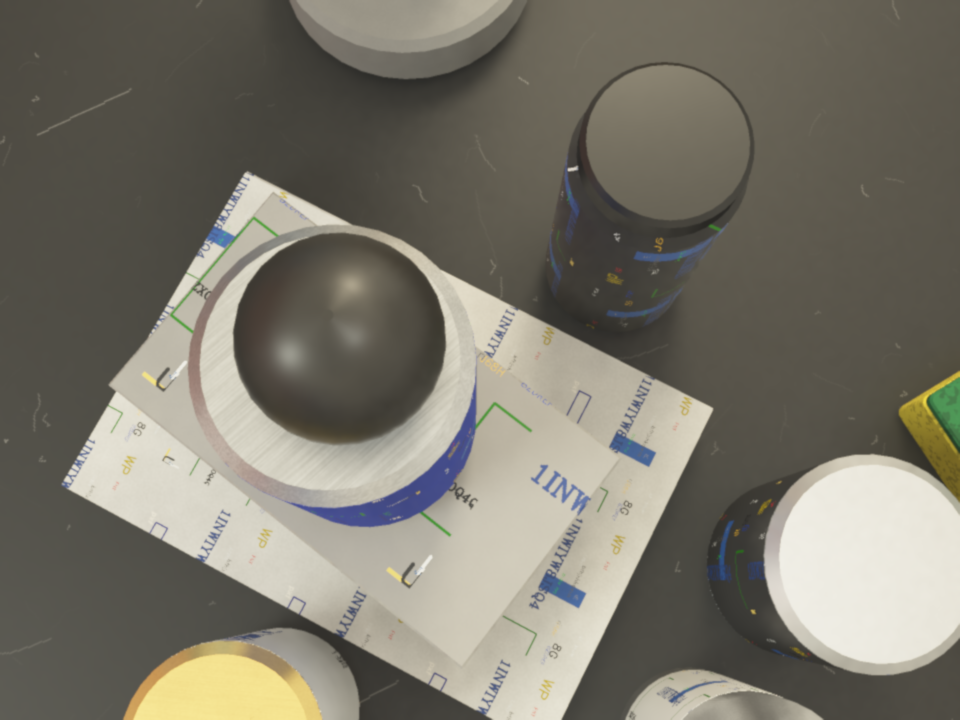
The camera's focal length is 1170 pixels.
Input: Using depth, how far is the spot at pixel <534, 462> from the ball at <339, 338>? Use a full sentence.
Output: The actual distance between the spot at pixel <534, 462> and the ball at <339, 338> is close to 167mm.
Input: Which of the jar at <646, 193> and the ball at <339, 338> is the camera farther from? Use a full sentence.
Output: Looking at the jar at <646, 193> and the ball at <339, 338>, the one further back is the jar.
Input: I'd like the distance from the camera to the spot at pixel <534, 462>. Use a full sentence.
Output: In camera coordinates, the spot at pixel <534, 462> has a depth of 403mm.
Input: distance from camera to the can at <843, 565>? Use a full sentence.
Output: Looking through the camera, the can at <843, 565> is about 395mm away.
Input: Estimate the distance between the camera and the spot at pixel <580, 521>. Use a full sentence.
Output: In this image, the depth of the spot at pixel <580, 521> is roughly 474mm.
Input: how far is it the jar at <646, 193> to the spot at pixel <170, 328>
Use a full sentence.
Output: A string stretched from the jar at <646, 193> to the spot at pixel <170, 328> would measure 171mm.
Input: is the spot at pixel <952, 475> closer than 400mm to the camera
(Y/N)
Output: N
